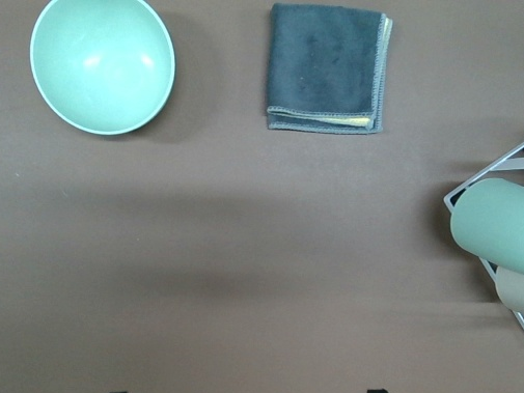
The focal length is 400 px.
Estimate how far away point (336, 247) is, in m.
0.465
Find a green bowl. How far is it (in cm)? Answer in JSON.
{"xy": [102, 54], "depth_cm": 41.3}
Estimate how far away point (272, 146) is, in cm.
44.4
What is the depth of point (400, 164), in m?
0.447
